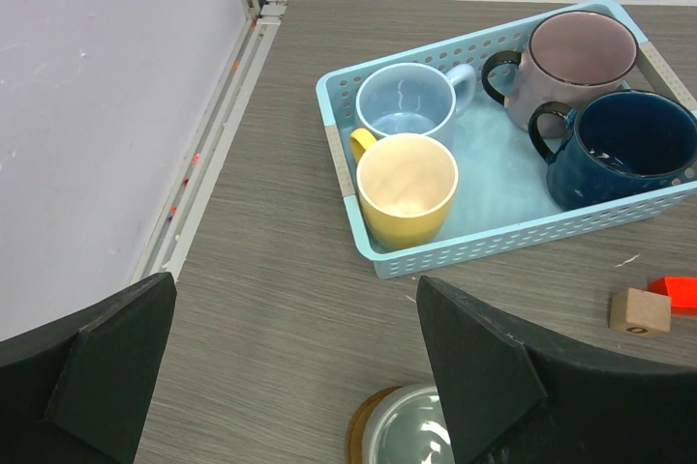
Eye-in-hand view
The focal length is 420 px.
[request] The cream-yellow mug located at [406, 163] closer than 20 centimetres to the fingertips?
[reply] No.
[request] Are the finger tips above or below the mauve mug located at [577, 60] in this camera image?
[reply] Below.
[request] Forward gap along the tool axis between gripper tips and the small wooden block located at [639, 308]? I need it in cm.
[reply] 9 centimetres.
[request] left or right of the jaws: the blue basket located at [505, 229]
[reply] Right.
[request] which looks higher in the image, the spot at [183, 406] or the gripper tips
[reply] The gripper tips.
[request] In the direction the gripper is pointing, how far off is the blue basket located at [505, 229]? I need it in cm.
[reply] 13 centimetres.
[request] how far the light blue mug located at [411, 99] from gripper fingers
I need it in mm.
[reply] 337 millimetres.
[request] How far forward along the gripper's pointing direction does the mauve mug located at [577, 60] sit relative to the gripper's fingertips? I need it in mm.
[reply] 280 millimetres.
